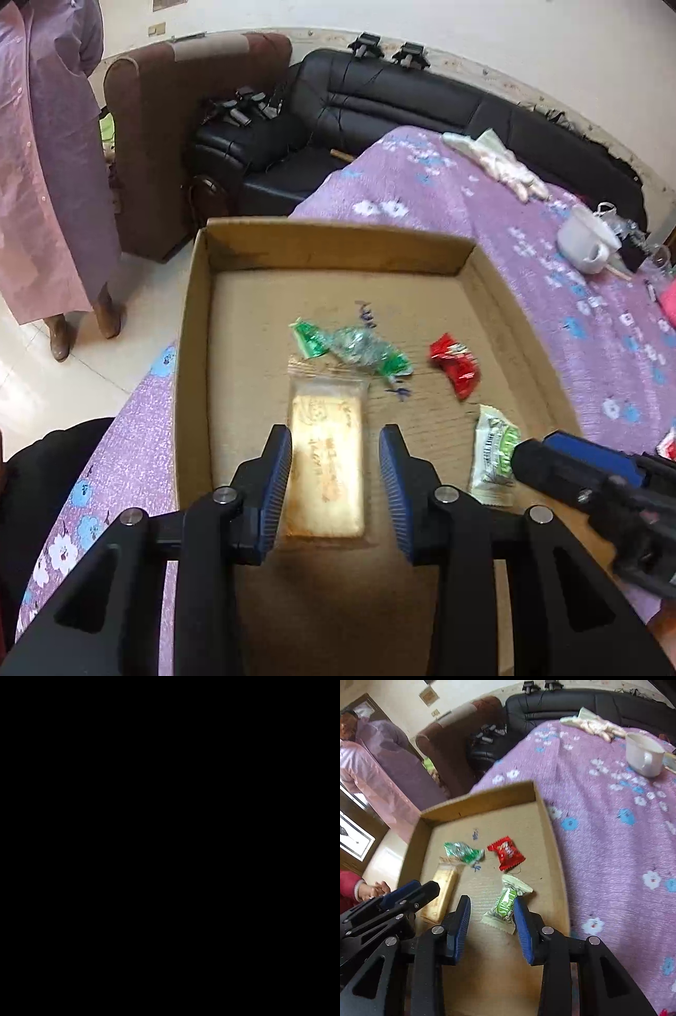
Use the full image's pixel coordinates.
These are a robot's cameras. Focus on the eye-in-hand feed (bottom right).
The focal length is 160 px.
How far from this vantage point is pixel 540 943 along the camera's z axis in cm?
7.0

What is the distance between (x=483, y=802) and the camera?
235 millimetres

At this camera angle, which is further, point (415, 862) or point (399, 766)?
point (399, 766)

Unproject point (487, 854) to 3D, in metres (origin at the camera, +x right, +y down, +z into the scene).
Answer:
(-0.027, 0.008, 0.203)

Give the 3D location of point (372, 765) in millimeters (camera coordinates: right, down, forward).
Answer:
(-737, -496, 553)

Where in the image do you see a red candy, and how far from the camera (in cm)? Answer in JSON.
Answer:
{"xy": [506, 852], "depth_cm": 17.9}

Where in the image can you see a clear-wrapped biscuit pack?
[441,892]

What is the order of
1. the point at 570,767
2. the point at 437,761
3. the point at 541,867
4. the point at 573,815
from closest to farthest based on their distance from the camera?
the point at 541,867, the point at 573,815, the point at 570,767, the point at 437,761

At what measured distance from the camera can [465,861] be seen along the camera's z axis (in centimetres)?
19.8

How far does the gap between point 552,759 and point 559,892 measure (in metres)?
0.26

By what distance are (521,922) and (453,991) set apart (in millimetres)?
140

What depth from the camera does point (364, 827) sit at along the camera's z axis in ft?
6.16

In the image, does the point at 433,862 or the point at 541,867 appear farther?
the point at 433,862

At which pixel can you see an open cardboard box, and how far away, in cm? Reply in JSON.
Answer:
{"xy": [552, 840], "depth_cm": 15.3}

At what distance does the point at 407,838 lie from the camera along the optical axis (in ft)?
3.24

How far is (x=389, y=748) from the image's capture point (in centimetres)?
60.2

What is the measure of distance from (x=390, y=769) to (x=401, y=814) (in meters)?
0.31

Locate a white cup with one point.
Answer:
(645,754)

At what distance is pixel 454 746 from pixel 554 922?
1.30 metres

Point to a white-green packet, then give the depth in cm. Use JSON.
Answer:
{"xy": [506, 903], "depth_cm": 14.3}

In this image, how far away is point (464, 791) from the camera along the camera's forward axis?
1259mm

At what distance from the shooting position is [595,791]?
8.08 inches

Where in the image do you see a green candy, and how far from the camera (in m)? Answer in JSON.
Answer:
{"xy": [463, 852], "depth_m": 0.196}
